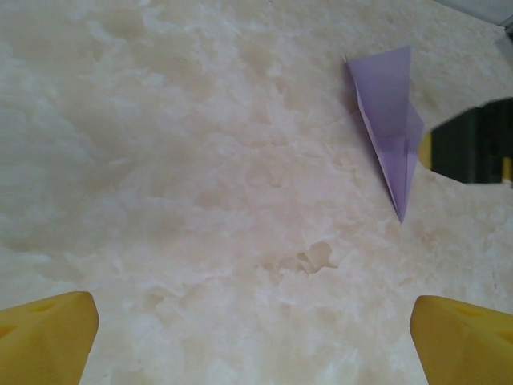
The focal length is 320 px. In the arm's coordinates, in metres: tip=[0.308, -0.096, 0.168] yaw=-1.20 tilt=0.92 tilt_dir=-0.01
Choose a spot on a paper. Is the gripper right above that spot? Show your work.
Paper: pixel (394, 124)
Spot straight below the gripper: (158, 315)
Gap right in the picture: about 0.253 m
Gap up in the picture: about 0.219 m
Picture right, in the arm's axes = (cos(yaw), sin(yaw)) = (cos(-1.20), sin(-1.20)) = (0.362, -0.932)
Picture up, in the arm's axes = (-sin(yaw), cos(yaw)) = (0.932, 0.362)
Move = gap right * picture right + gap up * picture up = 0.253 * (0.362, -0.932) + 0.219 * (0.932, 0.362) = (0.296, -0.157) m
Target = tip + move = (0.308, -0.096) + (0.296, -0.157) = (0.604, -0.253) m
Length of the move = sqrt(0.296^2 + (-0.157)^2) = 0.335 m
Lined up (within 0.02 m)? 0.335 >= 0.02, so no
